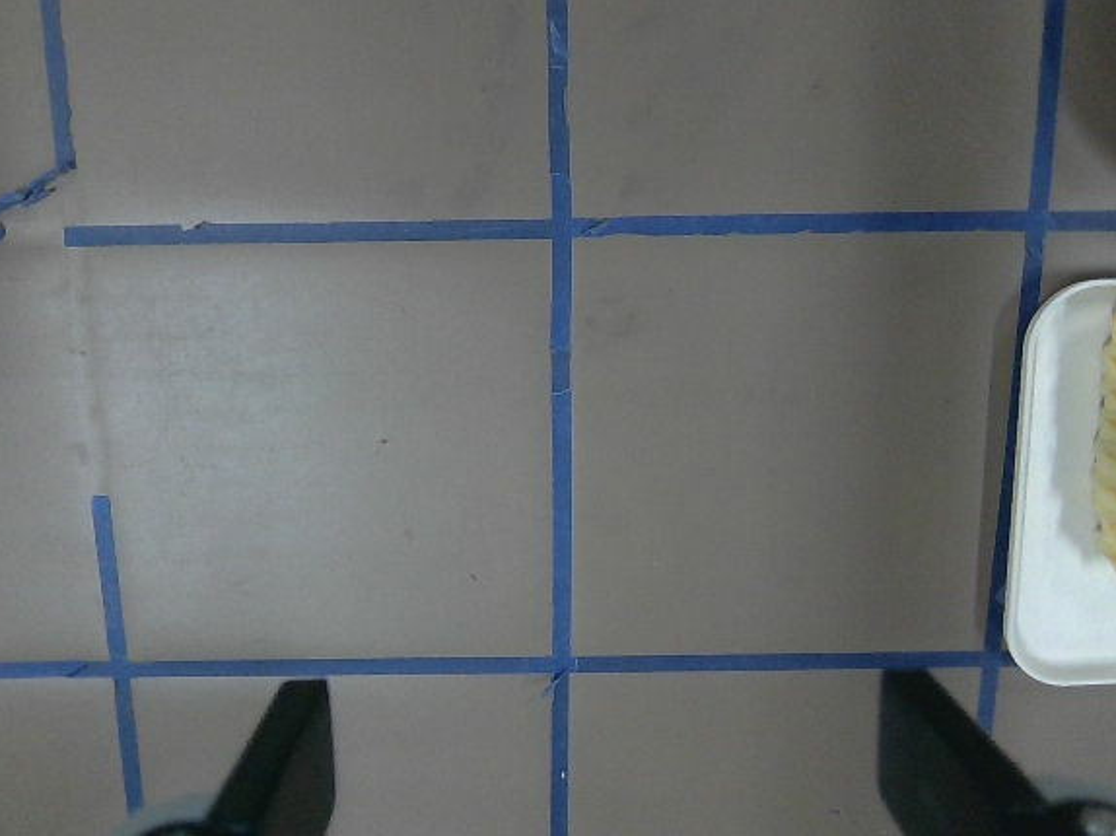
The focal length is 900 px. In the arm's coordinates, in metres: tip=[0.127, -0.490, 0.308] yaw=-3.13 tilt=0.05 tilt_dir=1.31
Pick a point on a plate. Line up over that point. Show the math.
Plate: pixel (1076, 621)
Where the gripper would land: (566, 395)
Gap right in the picture ≈ 0.279 m
Gap up in the picture ≈ -0.131 m
Picture right, in the arm's axes = (cos(yaw), sin(yaw)) = (cos(-3.13), sin(-3.13)) = (-1.000, -0.012)
Picture up, in the arm's axes = (-sin(yaw), cos(yaw)) = (0.012, -1.000)
Move = gap right × picture right + gap up × picture up = 0.279 × (-1.000, -0.012) + (-0.131) × (0.012, -1.000) = (-0.281, 0.128) m
Goal = tip + move = (0.127, -0.490) + (-0.281, 0.128) = (-0.154, -0.362) m
Distance to move = √((-0.281)² + 0.128²) = 0.309 m
Lined up to begin with (within 0.02 m)? 0.309 ≥ 0.02, so no
